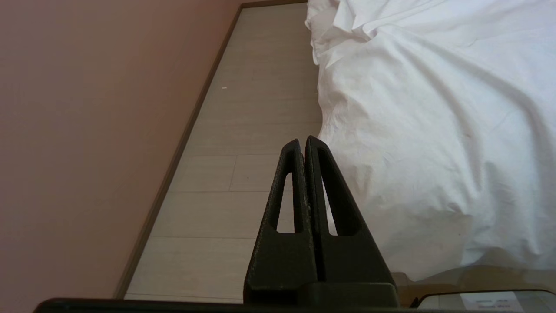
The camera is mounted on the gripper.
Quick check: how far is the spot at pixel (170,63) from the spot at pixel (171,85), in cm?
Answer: Around 9.5 centimetres.
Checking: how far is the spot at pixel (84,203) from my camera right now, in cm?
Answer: Around 75.8 centimetres.
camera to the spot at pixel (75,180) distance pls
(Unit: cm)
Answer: Around 72.9 centimetres.
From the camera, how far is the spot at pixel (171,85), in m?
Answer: Around 1.236 metres.
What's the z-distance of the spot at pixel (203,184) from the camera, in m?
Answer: Around 1.158 metres.
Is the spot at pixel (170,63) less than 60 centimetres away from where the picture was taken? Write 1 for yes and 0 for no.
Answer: 0
